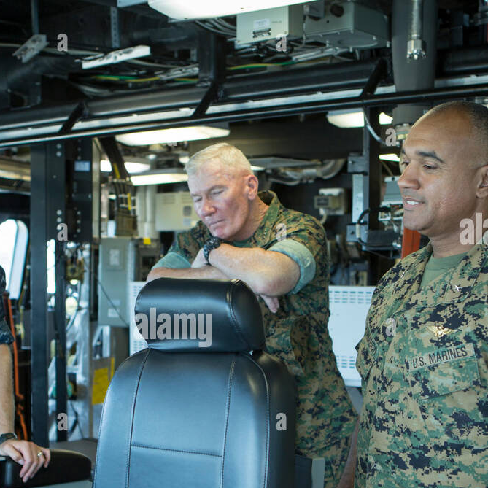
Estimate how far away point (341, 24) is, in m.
3.28
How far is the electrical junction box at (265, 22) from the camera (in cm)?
303.9
